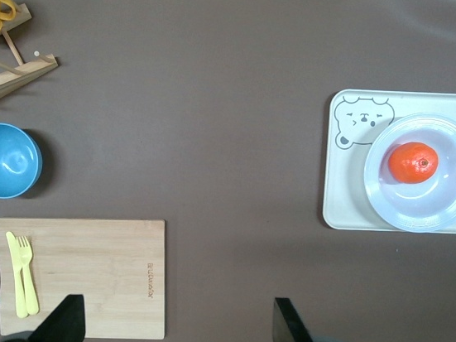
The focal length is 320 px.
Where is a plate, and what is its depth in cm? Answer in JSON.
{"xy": [427, 206], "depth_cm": 61.9}
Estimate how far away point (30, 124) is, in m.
0.617
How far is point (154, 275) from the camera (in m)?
0.625
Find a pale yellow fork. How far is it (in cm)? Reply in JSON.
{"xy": [26, 254], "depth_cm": 62.0}
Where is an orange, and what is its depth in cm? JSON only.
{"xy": [413, 161], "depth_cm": 56.4}
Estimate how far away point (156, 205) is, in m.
0.627
